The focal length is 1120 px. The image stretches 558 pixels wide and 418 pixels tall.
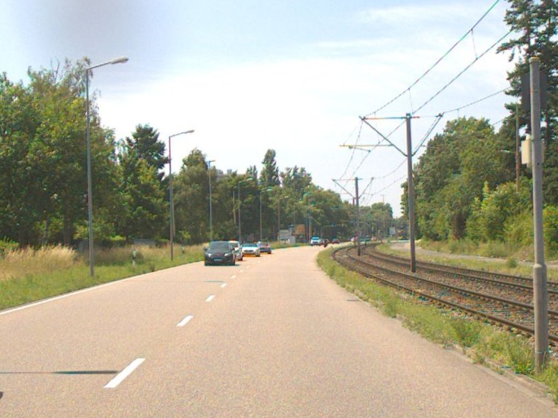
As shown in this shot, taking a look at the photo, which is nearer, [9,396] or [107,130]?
[9,396]

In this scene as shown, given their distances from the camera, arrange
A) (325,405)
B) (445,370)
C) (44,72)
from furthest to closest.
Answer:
(44,72), (445,370), (325,405)

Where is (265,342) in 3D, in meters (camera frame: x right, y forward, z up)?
(-0.21, 17.30, -1.97)

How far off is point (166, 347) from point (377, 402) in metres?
6.25

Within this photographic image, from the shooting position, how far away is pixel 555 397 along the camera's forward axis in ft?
36.4

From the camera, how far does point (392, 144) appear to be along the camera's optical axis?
179 feet

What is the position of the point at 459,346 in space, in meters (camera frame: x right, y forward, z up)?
(2.68, 16.56, -1.95)

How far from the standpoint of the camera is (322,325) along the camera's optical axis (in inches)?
822

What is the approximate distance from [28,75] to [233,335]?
190 ft

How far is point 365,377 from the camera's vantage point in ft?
41.7

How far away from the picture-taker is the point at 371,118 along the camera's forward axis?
179ft

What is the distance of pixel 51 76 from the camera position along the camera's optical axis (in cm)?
7442

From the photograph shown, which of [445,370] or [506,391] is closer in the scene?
[506,391]

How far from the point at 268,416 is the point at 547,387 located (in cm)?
341

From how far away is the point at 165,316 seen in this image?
23.1 meters

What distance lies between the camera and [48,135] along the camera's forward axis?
65.4m

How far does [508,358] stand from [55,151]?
53263 mm

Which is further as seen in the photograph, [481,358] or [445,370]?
[481,358]

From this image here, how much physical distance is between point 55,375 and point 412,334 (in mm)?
7703

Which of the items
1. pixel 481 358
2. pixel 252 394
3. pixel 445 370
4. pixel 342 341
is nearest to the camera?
pixel 252 394

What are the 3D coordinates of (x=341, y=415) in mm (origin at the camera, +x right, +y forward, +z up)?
(553, 9920, -1752)

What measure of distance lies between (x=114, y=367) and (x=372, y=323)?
856 cm

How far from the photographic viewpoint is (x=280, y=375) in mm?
12938
